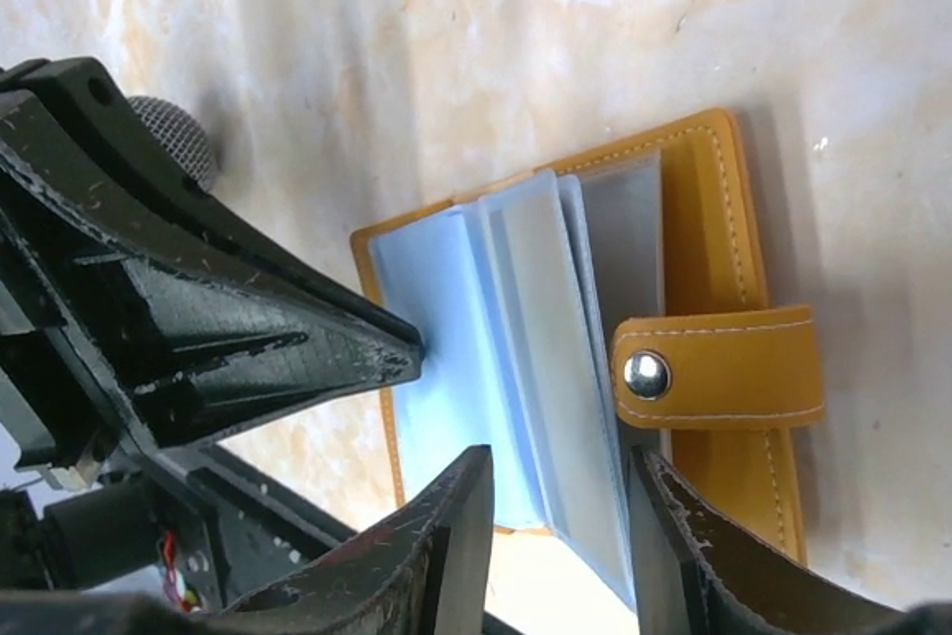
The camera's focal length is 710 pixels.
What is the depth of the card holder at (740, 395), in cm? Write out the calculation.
Physical size ≈ 4.0 cm
Edge pixels: (614, 382), (810, 318)
Size in pixels = √((810 − 614)² + (382 − 318)²) = 206 px
Distance = focal length × physical size ÷ size in pixels = 710 × 4.0 ÷ 206 = 13.8 cm
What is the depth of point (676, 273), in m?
0.156
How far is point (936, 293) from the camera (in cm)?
12.9
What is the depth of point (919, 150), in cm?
12.5
